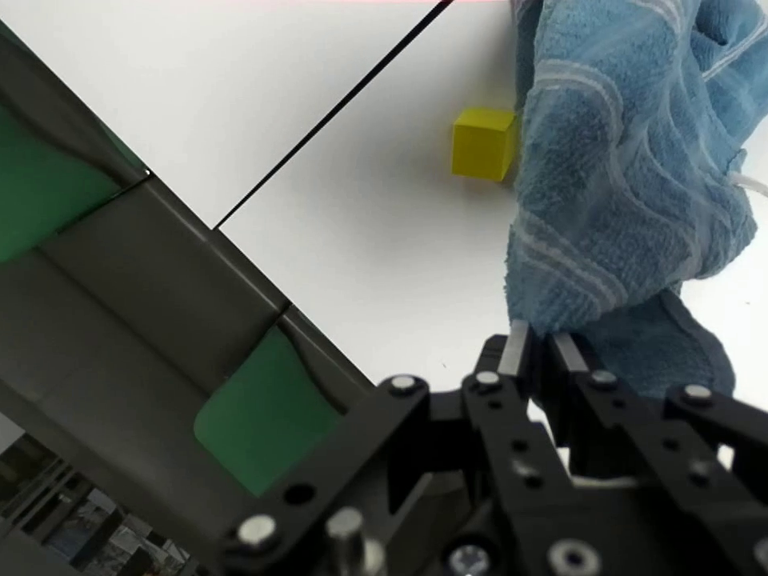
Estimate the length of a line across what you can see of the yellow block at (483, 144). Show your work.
Physical size ≈ 6.5 cm
Edges: (482, 179), (486, 108)
Size in the image = √((486 - 482)² + (179 - 108)²) = 71 px
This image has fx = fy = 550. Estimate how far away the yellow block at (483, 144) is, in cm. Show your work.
Distance = focal length · physical size / size in the image = 550 · 6.5 / 71 = 50.4 cm
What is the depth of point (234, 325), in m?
1.330
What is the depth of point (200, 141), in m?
0.646
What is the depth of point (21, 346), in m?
1.395
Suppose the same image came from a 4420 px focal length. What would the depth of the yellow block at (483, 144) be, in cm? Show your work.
Distance = focal length · physical size / size in the image = 4420 · 6.5 / 71 = 404.6 cm
